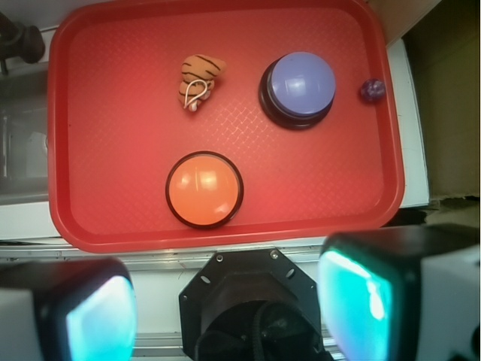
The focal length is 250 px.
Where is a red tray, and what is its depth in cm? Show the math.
Position in the image: (106, 218)
Edge pixels: (48, 129), (394, 111)
Size in pixels = sqrt((394 - 48)^2 + (129 - 111)^2) = 346 px
True size: about 40.3 cm
Distance = focal length * true size / size in pixels = 250 * 40.3 / 346 = 29.1 cm
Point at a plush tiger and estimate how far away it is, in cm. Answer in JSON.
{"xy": [201, 80], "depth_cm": 25.3}
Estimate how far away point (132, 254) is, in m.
0.277
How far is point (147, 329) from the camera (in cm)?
27.5
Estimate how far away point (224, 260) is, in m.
0.259
